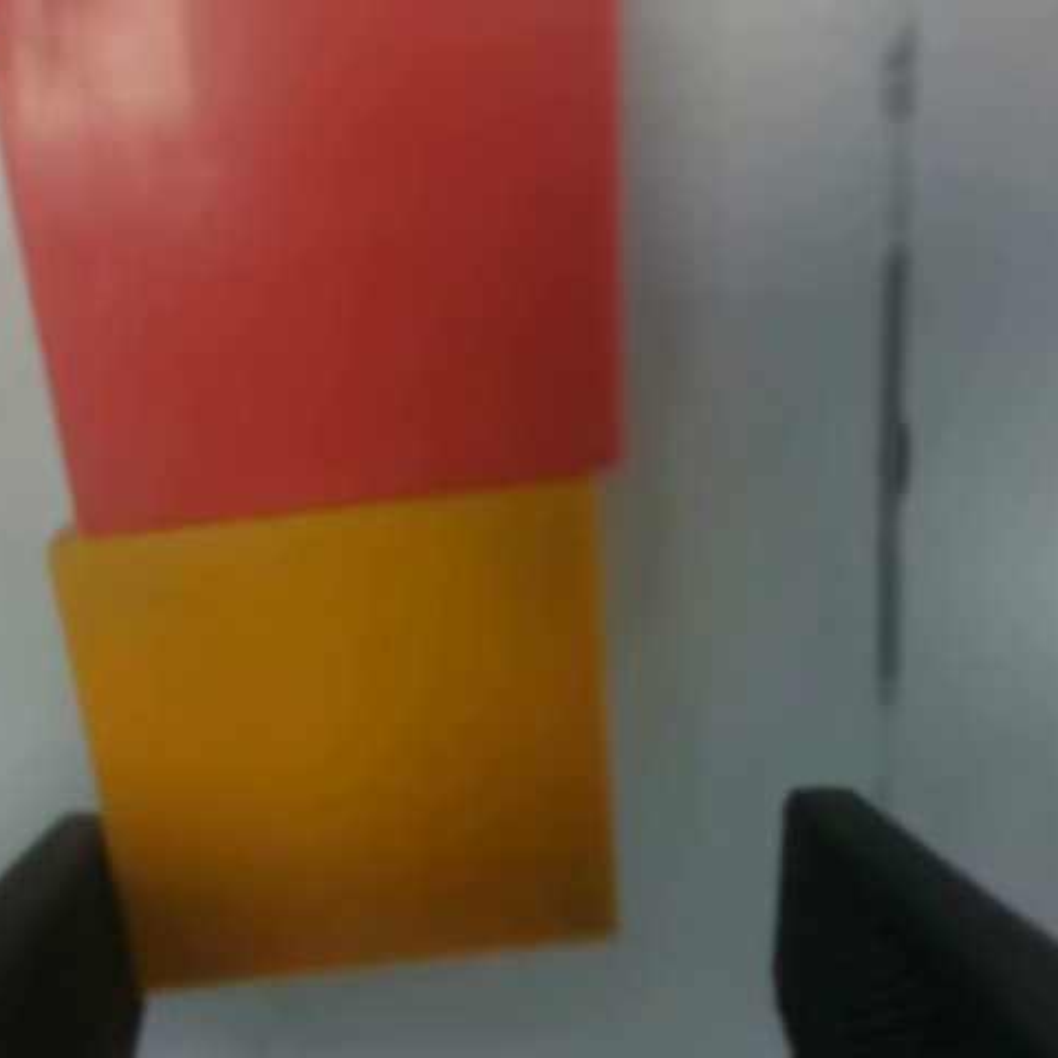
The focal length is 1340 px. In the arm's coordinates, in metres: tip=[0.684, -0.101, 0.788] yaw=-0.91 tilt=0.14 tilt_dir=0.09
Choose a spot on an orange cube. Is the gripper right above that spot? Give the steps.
Orange cube: at (351, 728)
Where the gripper would land: (427, 865)
Gap right in the image ≈ -0.008 m
Gap up in the image ≈ 0.021 m
Image right, in the arm's axes = (cos(yaw), sin(yaw)) = (cos(-0.91), sin(-0.91)) = (0.614, -0.790)
Image up, in the arm's axes = (-sin(yaw), cos(yaw)) = (0.790, 0.614)
Move = gap right × image right + gap up × image up = -0.008 × (0.614, -0.790) + 0.021 × (0.790, 0.614) = (0.012, 0.019) m
Target = tip + move = (0.684, -0.101) + (0.012, 0.019) = (0.696, -0.082) m
Distance to move = √(0.012² + 0.019²) = 0.022 m
Lined up (within 0.02 m)? 0.022 ≥ 0.02, so no
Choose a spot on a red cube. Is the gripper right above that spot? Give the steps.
Red cube: at (307, 243)
Where the gripper would land: (427, 865)
Gap right in the image ≈ -0.011 m
Gap up in the image ≈ 0.056 m
Image right, in the arm's axes = (cos(yaw), sin(yaw)) = (cos(-0.91), sin(-0.91)) = (0.614, -0.790)
Image up, in the arm's axes = (-sin(yaw), cos(yaw)) = (0.790, 0.614)
Move = gap right × image right + gap up × image up = -0.011 × (0.614, -0.790) + 0.056 × (0.790, 0.614) = (0.037, 0.043) m
Target = tip + move = (0.684, -0.101) + (0.037, 0.043) = (0.721, -0.058) m
Distance to move = √(0.037² + 0.043²) = 0.057 m
Lined up (within 0.02 m)? 0.057 ≥ 0.02, so no
